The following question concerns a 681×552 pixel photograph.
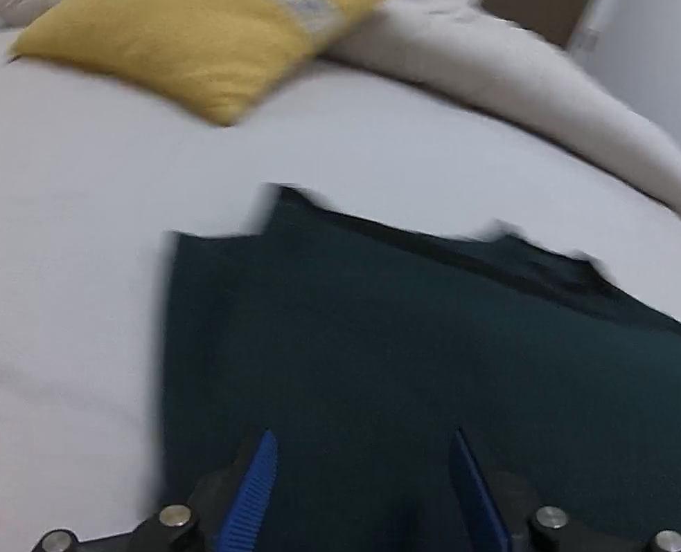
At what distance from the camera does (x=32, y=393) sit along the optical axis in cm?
13.4

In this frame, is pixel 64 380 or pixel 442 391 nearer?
pixel 64 380

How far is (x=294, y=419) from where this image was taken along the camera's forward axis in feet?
0.503

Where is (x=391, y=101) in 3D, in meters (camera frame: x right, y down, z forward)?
(0.066, -0.239, 0.541)

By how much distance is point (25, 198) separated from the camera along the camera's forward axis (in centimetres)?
21.6

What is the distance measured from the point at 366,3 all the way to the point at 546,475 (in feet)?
1.869

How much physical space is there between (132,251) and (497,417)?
0.667ft

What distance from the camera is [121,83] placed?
1.253ft

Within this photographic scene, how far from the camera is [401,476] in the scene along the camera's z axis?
0.480 feet

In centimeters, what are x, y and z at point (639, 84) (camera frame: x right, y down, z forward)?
(156.4, -109.1, 168.9)

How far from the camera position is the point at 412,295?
0.226 m

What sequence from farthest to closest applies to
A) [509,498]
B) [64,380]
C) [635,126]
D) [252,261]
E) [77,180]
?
[635,126] > [77,180] > [252,261] > [64,380] > [509,498]

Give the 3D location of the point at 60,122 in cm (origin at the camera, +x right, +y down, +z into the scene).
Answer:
(-24.4, -14.0, 29.5)

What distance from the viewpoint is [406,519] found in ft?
0.437

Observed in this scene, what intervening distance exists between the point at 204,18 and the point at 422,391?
416 mm

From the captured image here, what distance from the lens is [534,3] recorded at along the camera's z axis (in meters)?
2.083

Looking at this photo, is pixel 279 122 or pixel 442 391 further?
pixel 279 122

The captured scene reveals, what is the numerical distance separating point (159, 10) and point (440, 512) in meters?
0.505

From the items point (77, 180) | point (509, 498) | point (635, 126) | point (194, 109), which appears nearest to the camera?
point (509, 498)

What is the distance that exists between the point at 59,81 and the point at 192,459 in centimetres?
45.3

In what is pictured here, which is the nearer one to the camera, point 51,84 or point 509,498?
point 509,498

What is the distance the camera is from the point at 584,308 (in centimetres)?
28.5

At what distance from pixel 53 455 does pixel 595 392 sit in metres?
0.275
